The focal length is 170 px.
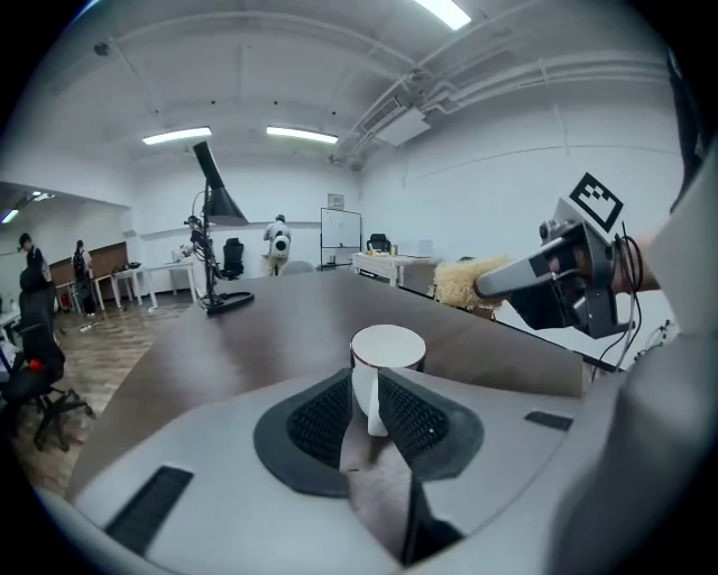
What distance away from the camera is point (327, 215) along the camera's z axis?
372.8 centimetres

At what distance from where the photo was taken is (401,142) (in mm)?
2513

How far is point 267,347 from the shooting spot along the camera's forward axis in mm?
294

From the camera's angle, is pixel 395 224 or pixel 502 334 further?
pixel 395 224

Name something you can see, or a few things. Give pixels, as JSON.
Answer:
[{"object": "cup", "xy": [388, 350]}, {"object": "handle", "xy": [375, 420]}]

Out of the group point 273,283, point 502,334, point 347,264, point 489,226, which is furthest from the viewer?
point 347,264

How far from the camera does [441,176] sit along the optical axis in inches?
88.53

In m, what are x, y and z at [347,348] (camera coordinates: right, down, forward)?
(-0.024, 0.120, 0.305)

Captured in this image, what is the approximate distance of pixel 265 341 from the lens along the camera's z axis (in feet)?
1.024

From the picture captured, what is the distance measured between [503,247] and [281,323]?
2384mm

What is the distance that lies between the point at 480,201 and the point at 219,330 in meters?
2.719

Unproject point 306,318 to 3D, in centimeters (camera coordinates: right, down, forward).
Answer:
(-14.0, 8.8, 42.9)

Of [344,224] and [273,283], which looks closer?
[273,283]

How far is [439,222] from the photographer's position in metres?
2.451

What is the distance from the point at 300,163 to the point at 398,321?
4694 mm

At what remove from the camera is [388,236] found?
3.570m

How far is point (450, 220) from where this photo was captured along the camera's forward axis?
2.270 metres

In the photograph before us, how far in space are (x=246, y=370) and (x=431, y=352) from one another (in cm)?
32.4
